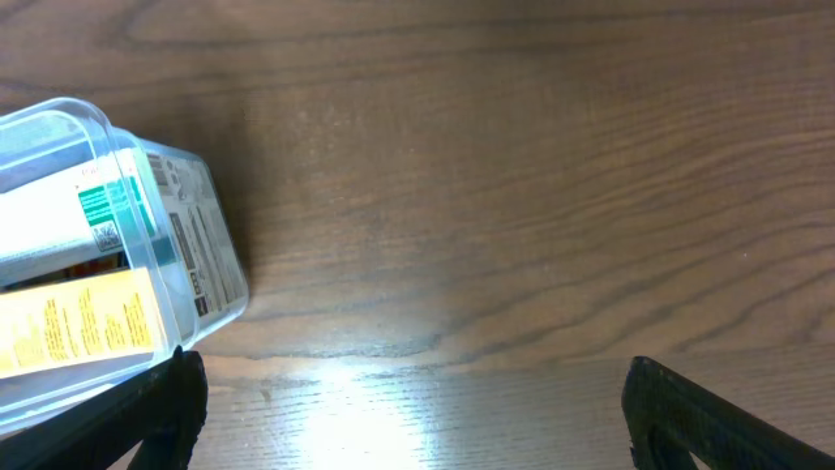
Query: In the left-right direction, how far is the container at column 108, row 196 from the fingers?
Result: 13.6 cm left
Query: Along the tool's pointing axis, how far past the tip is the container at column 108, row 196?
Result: roughly 10.4 cm
